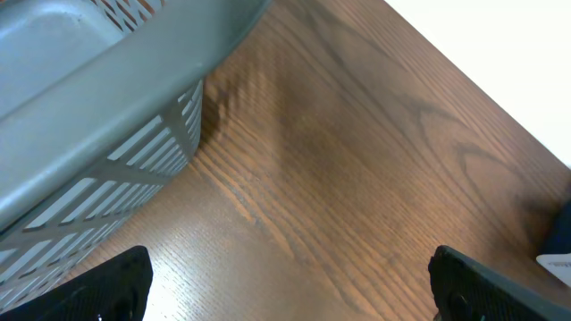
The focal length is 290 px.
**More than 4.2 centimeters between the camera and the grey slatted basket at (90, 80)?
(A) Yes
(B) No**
(A) Yes

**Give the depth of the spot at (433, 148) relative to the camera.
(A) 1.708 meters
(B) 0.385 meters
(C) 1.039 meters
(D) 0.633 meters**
(B) 0.385 meters

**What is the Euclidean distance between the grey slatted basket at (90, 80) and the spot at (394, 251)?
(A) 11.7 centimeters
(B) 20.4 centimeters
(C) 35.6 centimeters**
(C) 35.6 centimeters

